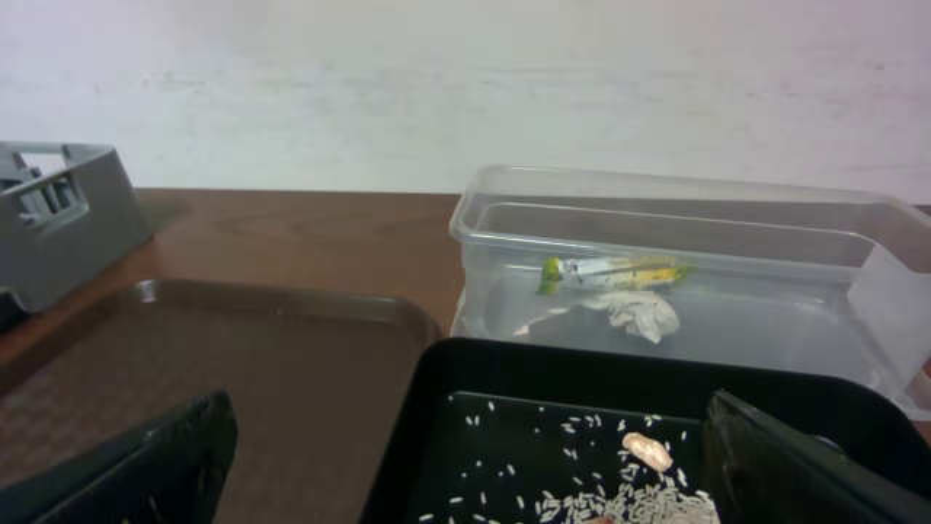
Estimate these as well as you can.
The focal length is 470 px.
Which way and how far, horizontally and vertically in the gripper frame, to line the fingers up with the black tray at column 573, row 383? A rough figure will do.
right 0.07 m and down 0.13 m
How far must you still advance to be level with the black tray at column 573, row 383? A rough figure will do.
0.17 m
